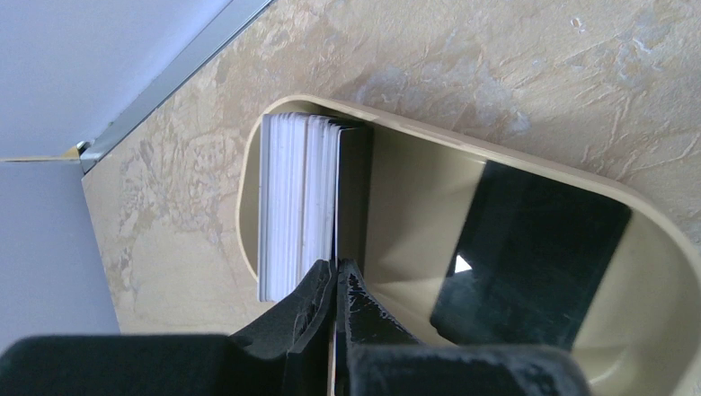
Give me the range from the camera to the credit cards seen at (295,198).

Approx. 14 centimeters.

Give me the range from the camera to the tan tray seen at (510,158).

Approx. 15 centimeters.

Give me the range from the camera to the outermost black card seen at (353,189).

Approx. 16 centimeters.

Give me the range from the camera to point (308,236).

Approx. 15 centimeters.

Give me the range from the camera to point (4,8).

Approx. 24 centimeters.

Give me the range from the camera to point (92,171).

Approx. 41 centimeters.

